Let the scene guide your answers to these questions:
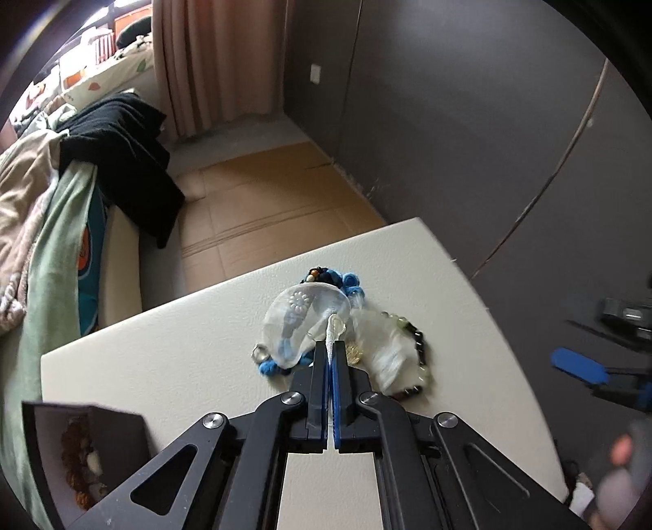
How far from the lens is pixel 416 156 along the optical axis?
60.3 cm

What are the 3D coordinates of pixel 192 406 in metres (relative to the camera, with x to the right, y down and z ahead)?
(-0.093, 0.084, 0.139)

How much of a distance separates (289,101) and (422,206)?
107.8 centimetres

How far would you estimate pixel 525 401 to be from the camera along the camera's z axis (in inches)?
5.89

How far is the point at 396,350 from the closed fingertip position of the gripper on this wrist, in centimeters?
5.1

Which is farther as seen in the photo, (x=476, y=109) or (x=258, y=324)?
(x=476, y=109)

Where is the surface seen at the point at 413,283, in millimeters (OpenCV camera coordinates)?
(72, 0, 202)

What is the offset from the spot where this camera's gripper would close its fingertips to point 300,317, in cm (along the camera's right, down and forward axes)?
(-1.6, -1.5, 1.5)

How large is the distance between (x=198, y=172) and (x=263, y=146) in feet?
1.113

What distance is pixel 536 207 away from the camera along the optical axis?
1.162 ft

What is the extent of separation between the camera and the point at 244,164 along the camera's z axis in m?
0.979

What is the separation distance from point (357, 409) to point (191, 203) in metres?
1.003

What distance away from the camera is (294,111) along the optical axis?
114.8 centimetres

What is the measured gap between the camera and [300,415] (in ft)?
0.249

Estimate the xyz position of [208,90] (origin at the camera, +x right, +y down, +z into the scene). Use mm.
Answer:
(-618, -997, 898)

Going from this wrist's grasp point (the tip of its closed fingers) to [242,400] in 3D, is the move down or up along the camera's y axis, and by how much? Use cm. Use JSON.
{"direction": "down", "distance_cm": 4.3}

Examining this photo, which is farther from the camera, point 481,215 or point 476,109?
point 481,215

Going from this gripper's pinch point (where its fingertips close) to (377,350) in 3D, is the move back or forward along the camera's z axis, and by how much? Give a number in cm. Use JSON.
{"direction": "forward", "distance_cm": 2.2}

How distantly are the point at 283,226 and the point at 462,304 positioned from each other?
69.8 centimetres

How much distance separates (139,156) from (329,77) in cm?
76.8

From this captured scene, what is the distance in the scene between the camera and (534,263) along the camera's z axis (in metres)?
0.400

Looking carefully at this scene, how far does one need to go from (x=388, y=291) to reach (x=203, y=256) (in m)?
0.695

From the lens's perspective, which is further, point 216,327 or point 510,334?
point 510,334

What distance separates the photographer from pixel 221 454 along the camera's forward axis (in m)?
0.055

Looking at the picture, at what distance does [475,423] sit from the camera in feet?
0.476

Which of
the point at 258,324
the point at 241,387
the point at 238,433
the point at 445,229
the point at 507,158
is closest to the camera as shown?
the point at 238,433

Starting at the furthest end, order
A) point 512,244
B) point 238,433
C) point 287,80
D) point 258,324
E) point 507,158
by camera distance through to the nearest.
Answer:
point 287,80, point 512,244, point 507,158, point 258,324, point 238,433
